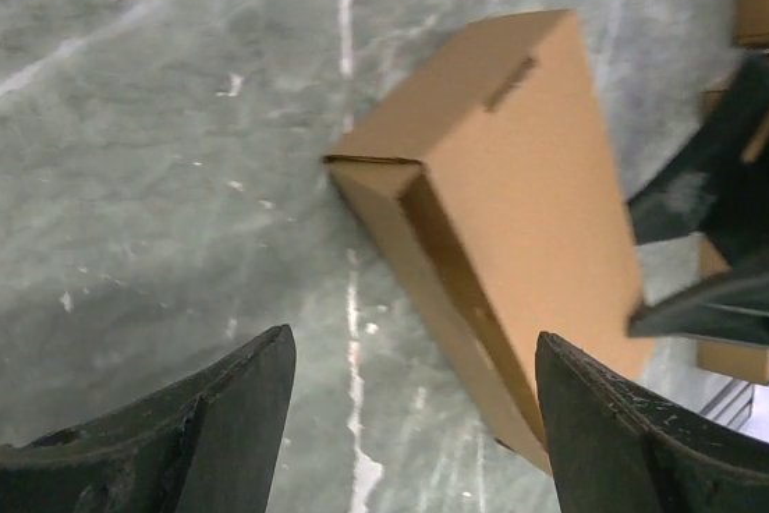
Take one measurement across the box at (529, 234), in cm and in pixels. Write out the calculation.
Physical span ≈ 9.9 cm
Edges: (416, 306), (618, 179)
Span in the image = sqrt((618 - 416)^2 + (306 - 179)^2) = 239 px
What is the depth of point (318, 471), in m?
0.21
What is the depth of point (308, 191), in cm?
18.5
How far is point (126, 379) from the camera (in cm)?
15.2
